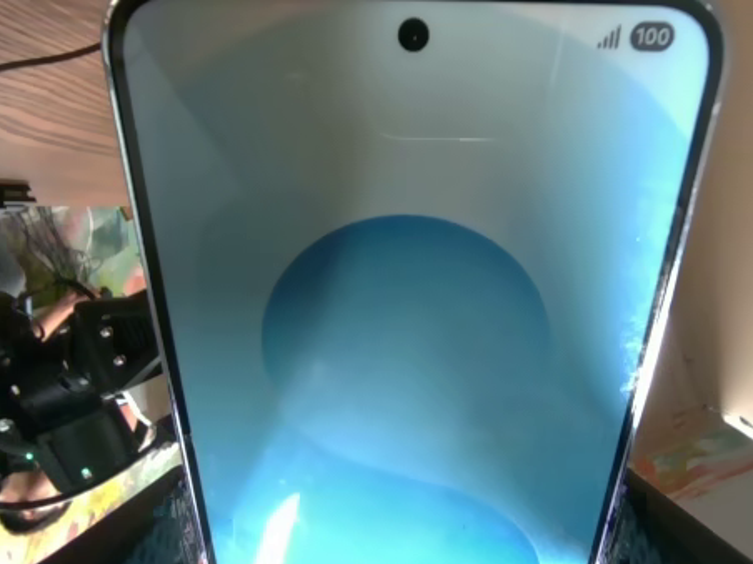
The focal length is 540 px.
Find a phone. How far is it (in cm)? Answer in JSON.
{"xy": [412, 163], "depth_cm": 6.7}
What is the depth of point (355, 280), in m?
0.07
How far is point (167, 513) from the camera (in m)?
0.07
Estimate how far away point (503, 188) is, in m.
0.07
